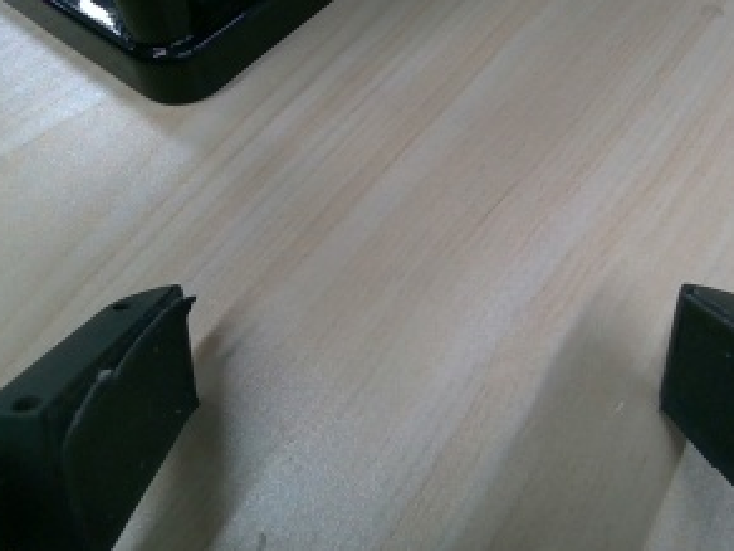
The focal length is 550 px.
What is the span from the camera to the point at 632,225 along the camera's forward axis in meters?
0.12

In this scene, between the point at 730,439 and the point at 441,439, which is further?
the point at 441,439

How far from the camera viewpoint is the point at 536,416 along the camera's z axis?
99 millimetres

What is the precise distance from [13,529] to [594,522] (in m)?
0.08

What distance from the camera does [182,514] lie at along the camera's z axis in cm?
9.1

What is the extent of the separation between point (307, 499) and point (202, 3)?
0.11 meters

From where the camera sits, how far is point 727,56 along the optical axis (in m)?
0.14

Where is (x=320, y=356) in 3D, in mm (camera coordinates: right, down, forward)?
(-9, 15, 104)

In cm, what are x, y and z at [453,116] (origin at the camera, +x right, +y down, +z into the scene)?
(2.1, -3.8, 13.2)

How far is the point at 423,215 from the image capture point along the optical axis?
0.12 meters

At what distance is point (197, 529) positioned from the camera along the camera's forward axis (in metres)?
0.09

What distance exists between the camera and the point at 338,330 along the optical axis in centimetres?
10.7

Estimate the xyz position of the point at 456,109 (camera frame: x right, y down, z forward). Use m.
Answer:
(0.022, -0.041, 0.134)

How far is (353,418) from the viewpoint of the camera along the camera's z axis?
9.9 centimetres

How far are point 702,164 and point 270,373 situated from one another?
0.11 meters

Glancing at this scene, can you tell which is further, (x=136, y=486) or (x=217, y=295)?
(x=217, y=295)

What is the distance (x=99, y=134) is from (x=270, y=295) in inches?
2.38

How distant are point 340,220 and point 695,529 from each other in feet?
0.28

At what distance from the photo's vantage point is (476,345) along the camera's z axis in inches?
4.15

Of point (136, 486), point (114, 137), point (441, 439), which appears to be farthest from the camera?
point (114, 137)

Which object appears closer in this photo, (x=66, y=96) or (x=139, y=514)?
(x=139, y=514)

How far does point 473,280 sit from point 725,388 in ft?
0.16

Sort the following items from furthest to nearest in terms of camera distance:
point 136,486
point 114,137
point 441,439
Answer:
point 114,137, point 441,439, point 136,486
